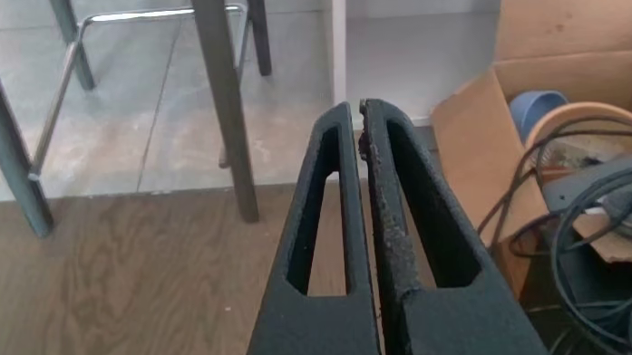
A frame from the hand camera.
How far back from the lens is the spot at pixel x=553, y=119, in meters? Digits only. 0.819
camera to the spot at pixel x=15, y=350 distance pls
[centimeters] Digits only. 83.4
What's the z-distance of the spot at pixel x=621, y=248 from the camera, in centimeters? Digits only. 55.5
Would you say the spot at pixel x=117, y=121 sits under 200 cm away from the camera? Yes
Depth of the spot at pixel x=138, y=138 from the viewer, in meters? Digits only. 1.132
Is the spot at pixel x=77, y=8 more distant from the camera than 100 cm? Yes
